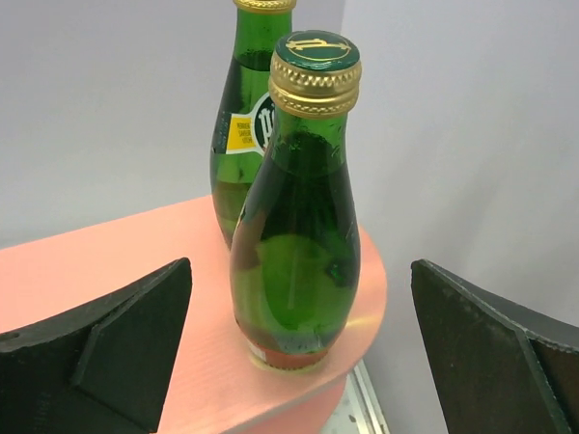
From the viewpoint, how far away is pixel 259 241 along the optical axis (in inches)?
6.11

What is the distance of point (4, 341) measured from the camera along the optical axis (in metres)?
0.073

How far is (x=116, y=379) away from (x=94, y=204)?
26.25 inches

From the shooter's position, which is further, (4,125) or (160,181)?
(160,181)

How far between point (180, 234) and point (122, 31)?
0.341 m

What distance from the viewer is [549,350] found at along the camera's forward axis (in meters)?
0.062

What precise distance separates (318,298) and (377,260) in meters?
0.129

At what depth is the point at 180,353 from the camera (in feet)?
0.765

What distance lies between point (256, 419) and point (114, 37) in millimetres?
487

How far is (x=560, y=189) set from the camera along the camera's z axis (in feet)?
0.792

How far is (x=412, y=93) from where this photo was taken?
1.285ft

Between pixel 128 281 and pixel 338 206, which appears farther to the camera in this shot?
pixel 128 281

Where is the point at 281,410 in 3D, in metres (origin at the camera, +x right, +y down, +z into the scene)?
(-0.005, 0.115, 0.223)

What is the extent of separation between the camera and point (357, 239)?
166mm

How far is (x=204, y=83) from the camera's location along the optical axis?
0.564 meters

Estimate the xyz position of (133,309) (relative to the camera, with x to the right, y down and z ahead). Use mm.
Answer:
(-42, 25, 102)

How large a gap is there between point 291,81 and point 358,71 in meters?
0.019

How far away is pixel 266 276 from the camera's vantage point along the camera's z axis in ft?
0.536

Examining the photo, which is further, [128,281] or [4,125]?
[4,125]

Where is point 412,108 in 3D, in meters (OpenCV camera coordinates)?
(0.130, -0.114, 0.395)

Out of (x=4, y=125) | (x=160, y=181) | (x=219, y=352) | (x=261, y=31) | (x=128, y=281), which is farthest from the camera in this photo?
(x=160, y=181)

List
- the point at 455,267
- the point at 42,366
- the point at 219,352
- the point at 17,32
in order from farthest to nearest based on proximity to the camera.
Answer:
1. the point at 17,32
2. the point at 455,267
3. the point at 219,352
4. the point at 42,366

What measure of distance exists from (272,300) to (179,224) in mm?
155
